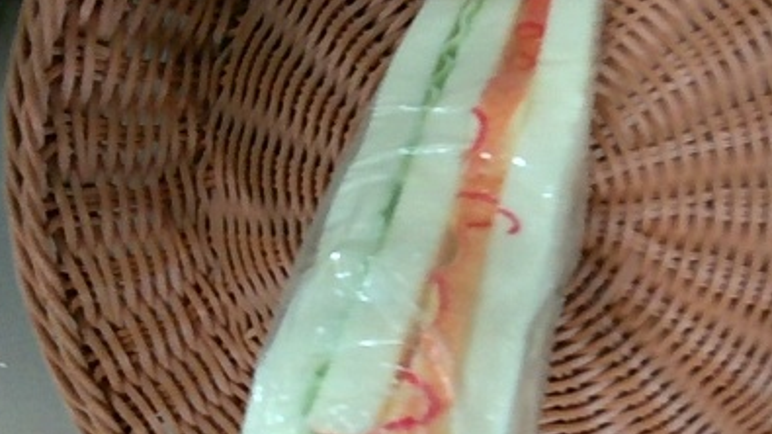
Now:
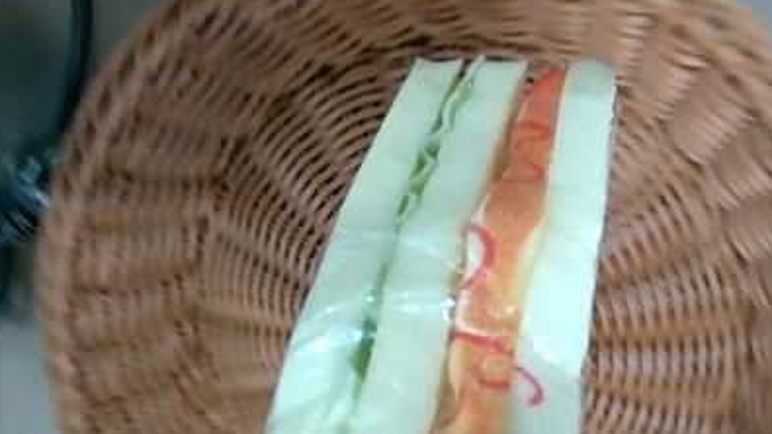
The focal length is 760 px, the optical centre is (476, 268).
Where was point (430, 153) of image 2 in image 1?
moved
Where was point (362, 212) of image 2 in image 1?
moved
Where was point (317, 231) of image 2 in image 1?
[390, 39]
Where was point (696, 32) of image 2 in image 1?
out of view
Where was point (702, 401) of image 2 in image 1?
out of view
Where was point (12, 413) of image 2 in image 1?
out of view
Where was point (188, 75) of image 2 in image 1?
out of view
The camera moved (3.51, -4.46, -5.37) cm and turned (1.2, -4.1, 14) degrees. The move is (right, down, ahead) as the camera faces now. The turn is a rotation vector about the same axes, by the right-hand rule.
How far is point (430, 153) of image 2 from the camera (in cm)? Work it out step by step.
In image 1: it moved, so can't triangulate
Depth ≈ 13.5 cm
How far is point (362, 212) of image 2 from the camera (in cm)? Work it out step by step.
In image 1: it moved, so can't triangulate
Depth ≈ 12.8 cm
